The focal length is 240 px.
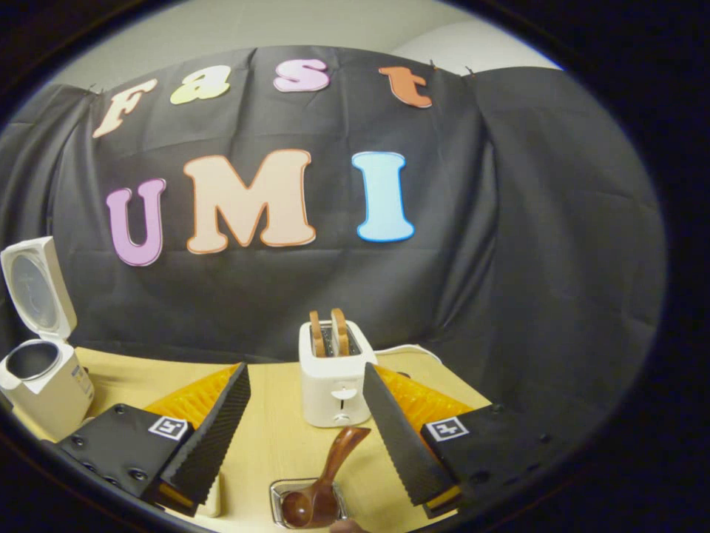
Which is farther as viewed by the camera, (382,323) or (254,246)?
(382,323)

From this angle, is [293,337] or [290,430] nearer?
[290,430]

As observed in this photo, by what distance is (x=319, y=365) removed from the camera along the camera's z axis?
1.075 feet

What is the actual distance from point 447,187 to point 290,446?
2.905ft

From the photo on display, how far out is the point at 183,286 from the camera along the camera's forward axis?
1.865ft

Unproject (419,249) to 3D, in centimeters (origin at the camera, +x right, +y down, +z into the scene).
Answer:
(20.0, -5.8, 71.1)

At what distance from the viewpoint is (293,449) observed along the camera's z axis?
0.893 ft

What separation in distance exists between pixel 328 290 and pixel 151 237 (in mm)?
577

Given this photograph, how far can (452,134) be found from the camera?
73.5cm

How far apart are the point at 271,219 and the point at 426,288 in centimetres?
52.0

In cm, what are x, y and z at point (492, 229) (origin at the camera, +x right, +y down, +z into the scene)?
(51.5, -15.2, 76.1)

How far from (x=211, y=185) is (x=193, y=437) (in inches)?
27.13

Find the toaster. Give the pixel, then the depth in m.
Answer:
(333, 378), 0.306 m

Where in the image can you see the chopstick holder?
[277,502]

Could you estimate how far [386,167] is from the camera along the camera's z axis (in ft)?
2.22

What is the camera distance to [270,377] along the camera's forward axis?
1.597ft

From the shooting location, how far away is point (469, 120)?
0.75m

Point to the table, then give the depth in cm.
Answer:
(276, 436), 29.9 cm

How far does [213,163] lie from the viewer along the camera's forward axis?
53.5 centimetres

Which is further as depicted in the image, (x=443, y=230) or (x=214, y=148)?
(x=443, y=230)
